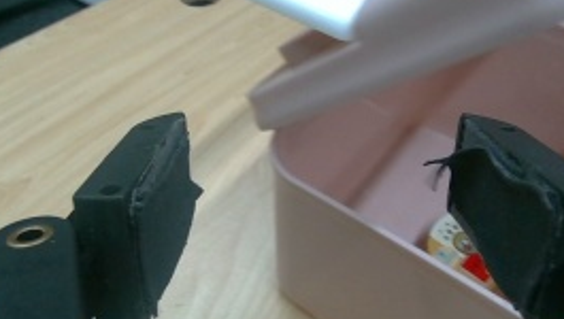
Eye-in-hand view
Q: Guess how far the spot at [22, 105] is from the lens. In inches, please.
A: 16.7 inches
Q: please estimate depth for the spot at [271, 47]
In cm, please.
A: 49.3 centimetres
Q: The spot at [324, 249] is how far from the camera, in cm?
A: 22.5 centimetres
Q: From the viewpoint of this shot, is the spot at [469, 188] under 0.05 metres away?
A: no
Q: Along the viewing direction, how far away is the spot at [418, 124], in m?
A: 0.409 metres
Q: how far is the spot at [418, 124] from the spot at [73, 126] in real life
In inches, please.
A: 12.0 inches
